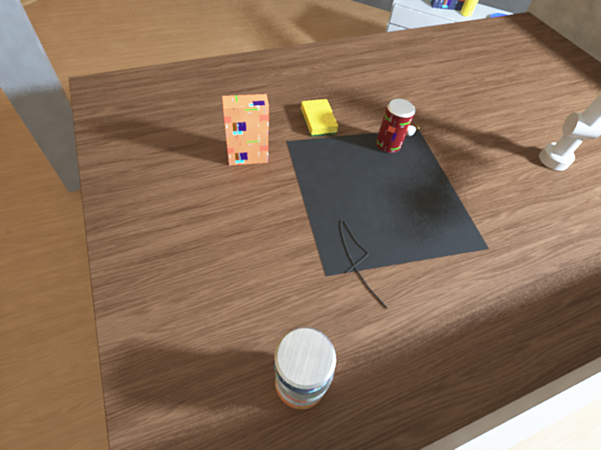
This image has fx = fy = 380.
viewer distance to the sponge located at 318,118:
98.7cm
the spot at pixel 155,292 or the can located at 304,359 farther away:
the spot at pixel 155,292
farther item, the spot at pixel 593,272 vs the spot at pixel 60,298:
the spot at pixel 60,298
the spot at pixel 567,109 observed depth:
115.0cm
viewer distance to the spot at pixel 553,121:
110.9cm
range to the spot at pixel 209,434:
57.9cm
the spot at pixel 290,347 range from camera:
52.5cm
the can located at 304,359 distance from the sponge located at 318,118:
66.1cm
